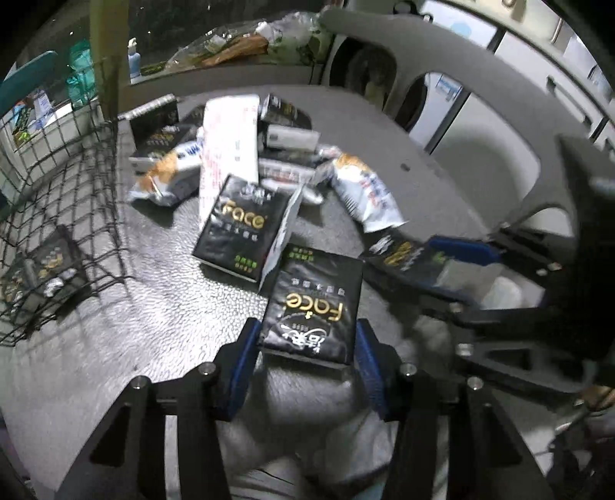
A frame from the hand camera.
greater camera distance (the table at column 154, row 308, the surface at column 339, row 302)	The table at column 154, row 308
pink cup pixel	Not in the image
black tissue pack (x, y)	column 313, row 308
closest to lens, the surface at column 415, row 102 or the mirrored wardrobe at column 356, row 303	Mirrored wardrobe not visible
